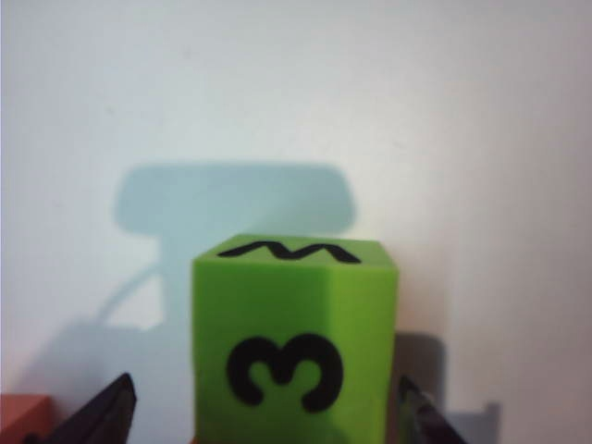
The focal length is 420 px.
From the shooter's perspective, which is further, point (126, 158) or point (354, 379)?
point (126, 158)

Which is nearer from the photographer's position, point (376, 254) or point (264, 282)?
point (264, 282)

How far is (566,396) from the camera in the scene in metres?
0.152

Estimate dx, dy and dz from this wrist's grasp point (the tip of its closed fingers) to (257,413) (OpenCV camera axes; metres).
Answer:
(-0.002, 0.010, 0.012)

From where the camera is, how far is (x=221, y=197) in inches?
5.92

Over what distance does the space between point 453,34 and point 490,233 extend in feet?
0.223

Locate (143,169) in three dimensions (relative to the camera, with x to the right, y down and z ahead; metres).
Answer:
(-0.057, -0.019, 0.151)

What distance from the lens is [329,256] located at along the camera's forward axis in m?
0.115

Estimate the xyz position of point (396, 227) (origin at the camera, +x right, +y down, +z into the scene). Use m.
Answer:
(0.033, 0.001, 0.148)

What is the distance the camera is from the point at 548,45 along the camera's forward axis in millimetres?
138

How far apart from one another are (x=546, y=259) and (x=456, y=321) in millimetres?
37

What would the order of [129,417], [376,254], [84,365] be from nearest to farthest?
1. [129,417]
2. [376,254]
3. [84,365]

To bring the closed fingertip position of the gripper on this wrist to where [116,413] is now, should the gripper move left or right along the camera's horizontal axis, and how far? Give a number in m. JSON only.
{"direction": "left", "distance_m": 0.029}

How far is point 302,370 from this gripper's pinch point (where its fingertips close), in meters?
0.013

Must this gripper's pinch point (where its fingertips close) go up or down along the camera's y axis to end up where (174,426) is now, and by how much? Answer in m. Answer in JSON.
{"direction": "down", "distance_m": 0.041}

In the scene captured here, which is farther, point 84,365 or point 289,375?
point 84,365

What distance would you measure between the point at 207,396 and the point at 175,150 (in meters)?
0.084

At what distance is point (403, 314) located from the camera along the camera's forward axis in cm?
15.2

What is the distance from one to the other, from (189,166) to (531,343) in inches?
5.42

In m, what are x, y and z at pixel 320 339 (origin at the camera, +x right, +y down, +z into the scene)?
(0.004, 0.029, 0.104)

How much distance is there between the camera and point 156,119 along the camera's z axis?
148 millimetres

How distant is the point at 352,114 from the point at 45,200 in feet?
0.378

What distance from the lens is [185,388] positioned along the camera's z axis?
161 millimetres

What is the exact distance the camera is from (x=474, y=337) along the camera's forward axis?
0.152 m

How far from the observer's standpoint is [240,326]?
10.4 cm

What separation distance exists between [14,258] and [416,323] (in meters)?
0.151

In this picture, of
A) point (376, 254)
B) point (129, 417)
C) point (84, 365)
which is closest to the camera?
point (129, 417)
